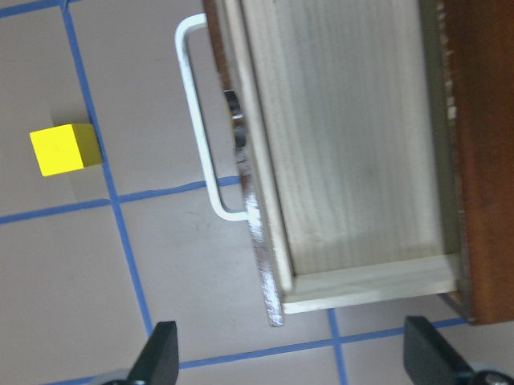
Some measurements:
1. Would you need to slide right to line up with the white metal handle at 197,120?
no
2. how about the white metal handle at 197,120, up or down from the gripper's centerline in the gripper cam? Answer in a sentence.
That's a move up.
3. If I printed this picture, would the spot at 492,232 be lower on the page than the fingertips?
No.
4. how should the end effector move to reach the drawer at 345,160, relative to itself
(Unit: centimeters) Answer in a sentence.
Shift 6cm right, 7cm up and 18cm forward.
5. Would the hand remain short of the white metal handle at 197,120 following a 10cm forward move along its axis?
yes
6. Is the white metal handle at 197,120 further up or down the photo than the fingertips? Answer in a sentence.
The white metal handle at 197,120 is further up in the photo.
